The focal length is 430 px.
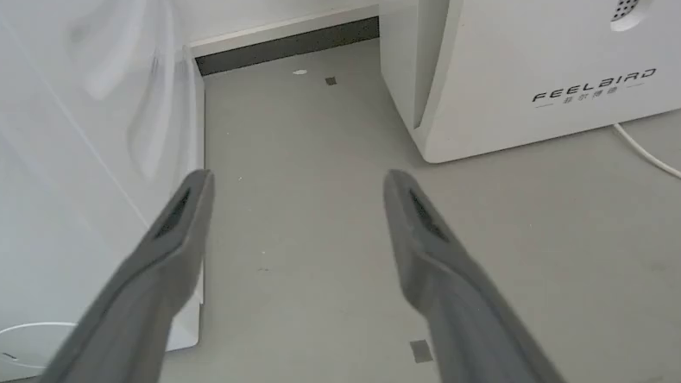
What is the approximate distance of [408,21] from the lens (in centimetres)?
46.5

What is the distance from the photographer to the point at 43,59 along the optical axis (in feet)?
0.752

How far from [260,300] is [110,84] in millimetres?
283

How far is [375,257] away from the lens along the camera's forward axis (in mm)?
507

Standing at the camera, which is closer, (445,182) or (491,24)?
(491,24)

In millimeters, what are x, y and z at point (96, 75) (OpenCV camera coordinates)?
(-187, -89, 301)

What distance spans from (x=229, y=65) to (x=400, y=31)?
389 millimetres

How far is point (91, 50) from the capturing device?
0.300 metres

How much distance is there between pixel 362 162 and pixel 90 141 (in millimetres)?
385

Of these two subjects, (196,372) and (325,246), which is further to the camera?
(325,246)

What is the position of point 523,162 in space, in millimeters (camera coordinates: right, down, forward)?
(231, -38, 567)

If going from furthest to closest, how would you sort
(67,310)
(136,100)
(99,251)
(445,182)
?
(445,182), (136,100), (67,310), (99,251)

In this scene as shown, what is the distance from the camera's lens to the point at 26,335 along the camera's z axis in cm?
34.1

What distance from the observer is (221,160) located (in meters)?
0.625

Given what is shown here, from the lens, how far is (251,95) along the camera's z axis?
2.374 ft

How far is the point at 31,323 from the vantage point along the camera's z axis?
1.075 feet

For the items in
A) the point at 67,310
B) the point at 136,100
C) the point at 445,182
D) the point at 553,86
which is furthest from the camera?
the point at 445,182

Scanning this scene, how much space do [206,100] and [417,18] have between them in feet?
1.425

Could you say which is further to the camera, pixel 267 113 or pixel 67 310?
pixel 267 113

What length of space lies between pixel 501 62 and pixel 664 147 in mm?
276

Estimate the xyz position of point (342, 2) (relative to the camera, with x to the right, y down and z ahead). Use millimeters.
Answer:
(4, -327, 713)

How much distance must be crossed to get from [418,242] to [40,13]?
10.83 inches

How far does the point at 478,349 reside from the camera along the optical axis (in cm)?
7.4
